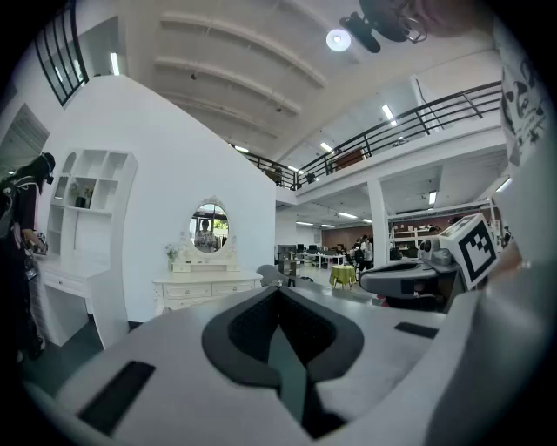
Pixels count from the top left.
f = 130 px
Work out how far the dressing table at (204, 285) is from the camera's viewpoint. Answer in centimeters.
Approx. 102.5 centimeters.
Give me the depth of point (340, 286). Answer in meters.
Approx. 3.735 meters.
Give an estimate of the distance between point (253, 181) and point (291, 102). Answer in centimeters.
Approx. 529.8 centimeters.
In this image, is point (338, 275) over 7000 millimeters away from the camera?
No.
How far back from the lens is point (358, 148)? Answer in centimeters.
Approx. 313.7 centimeters.
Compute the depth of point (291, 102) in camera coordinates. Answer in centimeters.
Approx. 449.7 centimeters.
